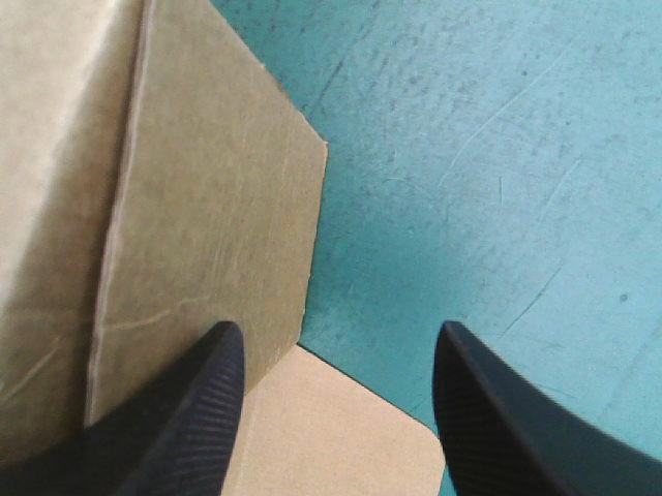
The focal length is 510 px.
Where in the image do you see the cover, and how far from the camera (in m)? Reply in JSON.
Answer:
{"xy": [337, 434], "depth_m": 0.261}

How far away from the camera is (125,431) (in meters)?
0.075

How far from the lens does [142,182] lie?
8.7 cm

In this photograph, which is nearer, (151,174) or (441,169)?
(151,174)

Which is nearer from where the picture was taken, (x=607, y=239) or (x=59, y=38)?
(x=59, y=38)

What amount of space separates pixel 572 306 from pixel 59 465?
0.233 meters

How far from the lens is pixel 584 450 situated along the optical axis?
70 mm

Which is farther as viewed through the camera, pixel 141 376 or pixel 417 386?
pixel 417 386

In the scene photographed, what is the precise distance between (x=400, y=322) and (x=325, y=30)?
0.495 ft

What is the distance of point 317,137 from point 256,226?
8.8 cm

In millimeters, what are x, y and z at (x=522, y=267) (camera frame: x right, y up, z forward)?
(93, -21, 247)

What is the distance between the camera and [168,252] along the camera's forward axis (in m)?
0.100

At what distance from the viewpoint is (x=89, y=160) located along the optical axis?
7.8 centimetres

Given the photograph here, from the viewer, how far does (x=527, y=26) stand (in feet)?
0.796

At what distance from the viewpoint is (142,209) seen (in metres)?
0.088

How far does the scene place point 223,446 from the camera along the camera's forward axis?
0.106 meters

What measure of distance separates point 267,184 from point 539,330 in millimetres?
163

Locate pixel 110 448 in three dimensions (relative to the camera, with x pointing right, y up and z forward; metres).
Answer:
(-0.030, -0.030, 0.070)
